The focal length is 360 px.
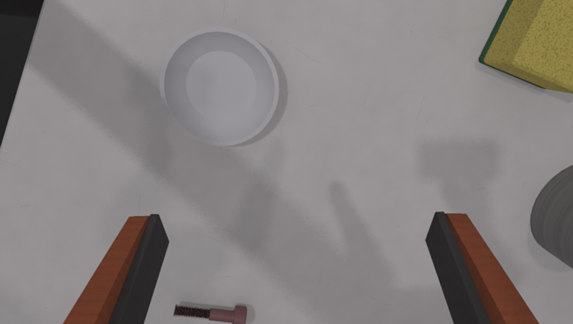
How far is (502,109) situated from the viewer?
284 mm

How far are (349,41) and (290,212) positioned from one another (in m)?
0.138

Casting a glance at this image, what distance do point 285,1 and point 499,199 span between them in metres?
0.239

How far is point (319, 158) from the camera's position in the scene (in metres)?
0.282

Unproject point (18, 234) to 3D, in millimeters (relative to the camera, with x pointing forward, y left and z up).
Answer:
(278, 205, -55)

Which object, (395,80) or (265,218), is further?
(265,218)

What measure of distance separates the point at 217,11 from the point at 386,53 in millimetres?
122

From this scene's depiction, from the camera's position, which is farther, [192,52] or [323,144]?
[323,144]

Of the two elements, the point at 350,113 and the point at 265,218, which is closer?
the point at 350,113

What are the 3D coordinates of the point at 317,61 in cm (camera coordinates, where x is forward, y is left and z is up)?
(25.9, -2.2, 7.2)

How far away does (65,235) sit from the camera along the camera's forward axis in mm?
282

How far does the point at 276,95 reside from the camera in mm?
247

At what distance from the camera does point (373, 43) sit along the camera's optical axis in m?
0.259

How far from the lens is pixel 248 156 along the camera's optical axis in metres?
0.276

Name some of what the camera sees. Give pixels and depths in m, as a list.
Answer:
- bolt [214,314]: 0.303 m
- sponge [534,43]: 0.229 m

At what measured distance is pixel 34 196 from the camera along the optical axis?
0.270 m

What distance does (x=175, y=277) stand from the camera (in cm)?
30.3

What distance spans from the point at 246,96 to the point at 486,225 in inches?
9.26
